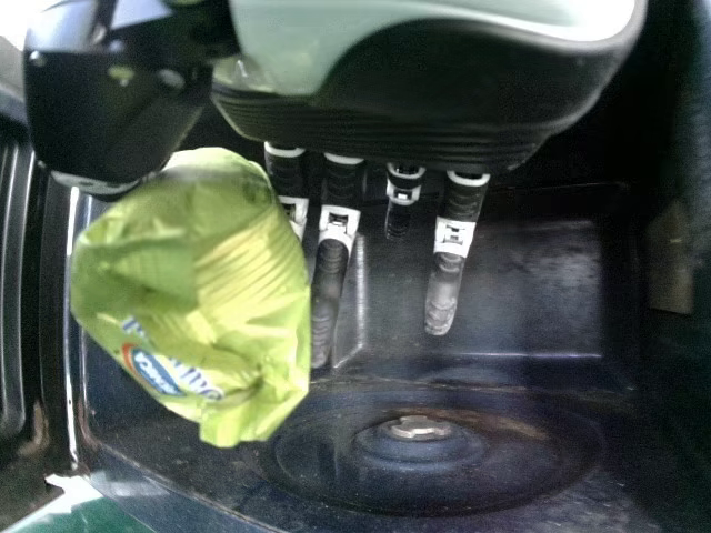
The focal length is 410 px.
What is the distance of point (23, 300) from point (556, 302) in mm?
402

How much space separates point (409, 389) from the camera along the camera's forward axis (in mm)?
356

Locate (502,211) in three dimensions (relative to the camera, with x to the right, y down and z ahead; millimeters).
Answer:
(126, -28, 380)

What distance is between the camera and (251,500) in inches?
5.98

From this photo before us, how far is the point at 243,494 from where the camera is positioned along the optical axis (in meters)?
0.156

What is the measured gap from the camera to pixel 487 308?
1.252 ft

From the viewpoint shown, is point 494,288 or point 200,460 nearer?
point 200,460

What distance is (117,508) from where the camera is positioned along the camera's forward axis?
0.168 m

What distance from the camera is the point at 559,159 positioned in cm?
30.9

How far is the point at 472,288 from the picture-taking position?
0.390 m

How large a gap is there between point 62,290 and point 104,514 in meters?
0.133

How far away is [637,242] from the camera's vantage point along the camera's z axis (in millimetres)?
296

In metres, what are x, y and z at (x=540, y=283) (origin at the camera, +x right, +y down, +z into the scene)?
(0.157, 0.040, 0.359)

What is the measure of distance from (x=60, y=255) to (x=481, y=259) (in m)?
0.348

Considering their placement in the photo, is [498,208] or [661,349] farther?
[498,208]

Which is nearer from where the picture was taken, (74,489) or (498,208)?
(74,489)

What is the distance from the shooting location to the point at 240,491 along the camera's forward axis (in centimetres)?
15.9

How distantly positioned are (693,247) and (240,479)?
24.0 cm

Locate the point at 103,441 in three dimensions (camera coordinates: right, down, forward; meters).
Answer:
(-0.156, 0.118, 0.187)

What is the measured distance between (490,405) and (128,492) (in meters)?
0.259

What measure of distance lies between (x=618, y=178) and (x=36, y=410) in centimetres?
44.7
